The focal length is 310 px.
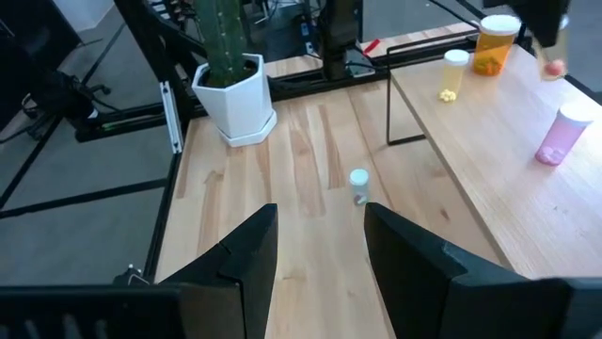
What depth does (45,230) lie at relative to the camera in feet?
5.87

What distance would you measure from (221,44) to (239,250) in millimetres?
520

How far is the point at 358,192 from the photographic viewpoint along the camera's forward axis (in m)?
0.47

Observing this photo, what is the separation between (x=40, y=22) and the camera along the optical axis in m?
3.14

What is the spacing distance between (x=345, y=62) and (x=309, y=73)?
9.7 cm

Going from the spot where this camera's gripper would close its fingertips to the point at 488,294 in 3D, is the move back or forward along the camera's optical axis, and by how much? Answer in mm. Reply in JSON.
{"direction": "back", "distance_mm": 57}

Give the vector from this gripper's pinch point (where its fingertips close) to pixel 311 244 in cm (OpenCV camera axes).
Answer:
(0.7, 9.4, 34.7)

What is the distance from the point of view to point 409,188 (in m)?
0.49

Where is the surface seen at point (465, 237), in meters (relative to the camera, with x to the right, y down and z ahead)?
(0.230, 0.096, 0.424)

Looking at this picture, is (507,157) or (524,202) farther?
(507,157)

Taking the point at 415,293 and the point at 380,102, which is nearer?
the point at 415,293

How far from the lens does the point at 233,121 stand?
1.934 ft

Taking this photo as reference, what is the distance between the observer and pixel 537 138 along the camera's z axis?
334 millimetres

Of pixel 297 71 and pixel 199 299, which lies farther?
pixel 297 71

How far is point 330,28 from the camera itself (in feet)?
1.92

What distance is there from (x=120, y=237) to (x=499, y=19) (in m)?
1.86

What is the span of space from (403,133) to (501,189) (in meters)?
0.29

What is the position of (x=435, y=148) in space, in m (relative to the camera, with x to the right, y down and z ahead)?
(0.157, -0.024, 0.355)

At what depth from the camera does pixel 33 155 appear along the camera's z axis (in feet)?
7.63

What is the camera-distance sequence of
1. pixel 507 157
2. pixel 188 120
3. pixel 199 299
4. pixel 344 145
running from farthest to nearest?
1. pixel 188 120
2. pixel 344 145
3. pixel 507 157
4. pixel 199 299

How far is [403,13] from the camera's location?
9.090 feet

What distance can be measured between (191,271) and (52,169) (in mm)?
2755

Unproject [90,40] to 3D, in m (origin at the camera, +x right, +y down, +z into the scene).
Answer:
(-2.523, -1.537, 3.656)

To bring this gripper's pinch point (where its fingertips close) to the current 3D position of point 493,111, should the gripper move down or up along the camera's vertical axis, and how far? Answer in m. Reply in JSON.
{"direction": "up", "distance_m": 0.088}

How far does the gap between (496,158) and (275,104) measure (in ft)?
1.61

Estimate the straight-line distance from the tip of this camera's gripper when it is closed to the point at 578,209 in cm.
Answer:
29.2

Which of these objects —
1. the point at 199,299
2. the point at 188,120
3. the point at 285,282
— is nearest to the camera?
the point at 199,299
